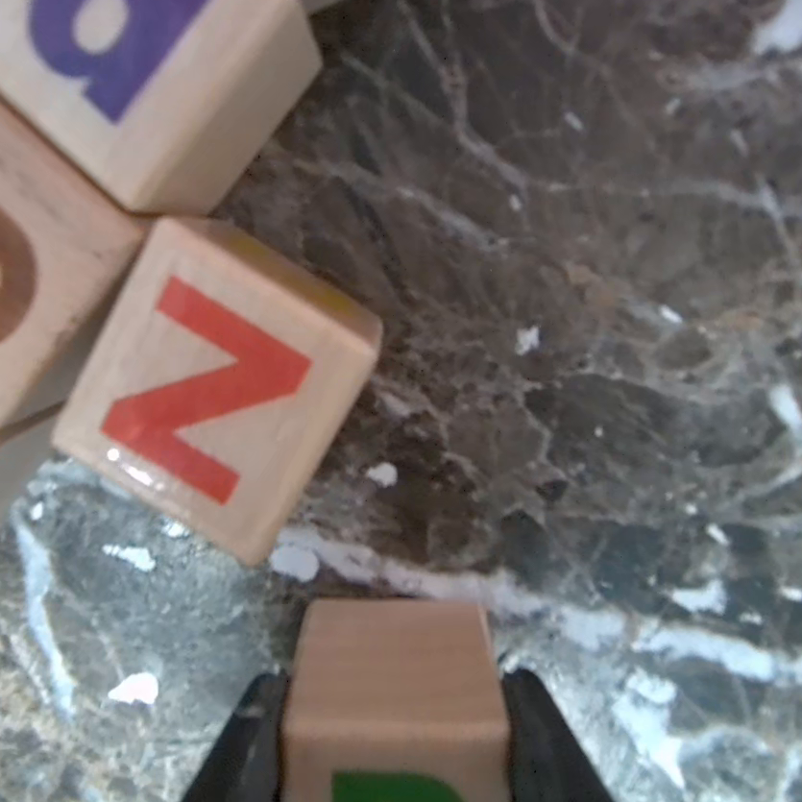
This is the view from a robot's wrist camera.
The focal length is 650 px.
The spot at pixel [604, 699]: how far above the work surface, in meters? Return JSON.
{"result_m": 0.000}
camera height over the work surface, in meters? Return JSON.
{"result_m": 0.103}
